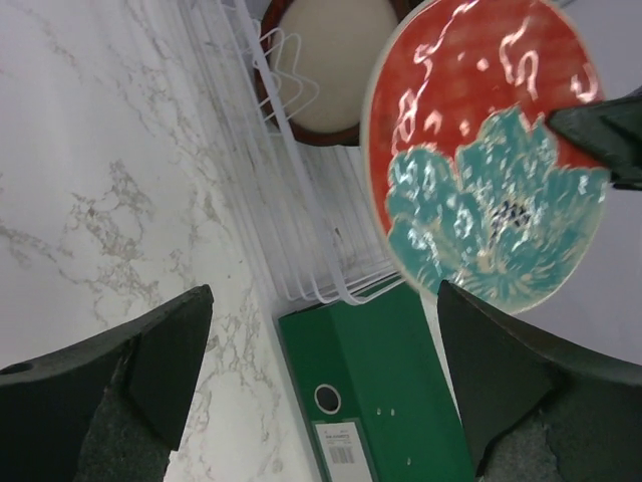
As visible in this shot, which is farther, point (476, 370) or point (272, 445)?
point (272, 445)

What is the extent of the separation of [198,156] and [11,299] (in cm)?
21.1

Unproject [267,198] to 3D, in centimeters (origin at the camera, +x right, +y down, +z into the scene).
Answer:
(-7.0, -5.2, 46.5)

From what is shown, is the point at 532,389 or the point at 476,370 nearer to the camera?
the point at 532,389

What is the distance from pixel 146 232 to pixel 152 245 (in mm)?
13

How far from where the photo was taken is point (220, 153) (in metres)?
0.435

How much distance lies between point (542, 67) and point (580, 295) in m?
0.656

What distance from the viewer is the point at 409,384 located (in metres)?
0.467

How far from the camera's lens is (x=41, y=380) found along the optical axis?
6.3 cm

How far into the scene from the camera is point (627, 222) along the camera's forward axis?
70.8 centimetres

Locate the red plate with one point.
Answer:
(482, 151)

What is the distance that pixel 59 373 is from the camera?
0.069 meters

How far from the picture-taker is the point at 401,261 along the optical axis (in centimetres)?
23.0

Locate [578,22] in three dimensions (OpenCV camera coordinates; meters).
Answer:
(0.460, -0.402, 0.711)

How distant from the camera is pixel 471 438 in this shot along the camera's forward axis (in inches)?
4.43

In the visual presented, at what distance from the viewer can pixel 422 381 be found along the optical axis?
1.666 ft

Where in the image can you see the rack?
[301,201]

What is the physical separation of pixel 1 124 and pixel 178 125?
0.148 meters

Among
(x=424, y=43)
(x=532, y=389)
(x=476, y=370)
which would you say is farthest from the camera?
(x=424, y=43)
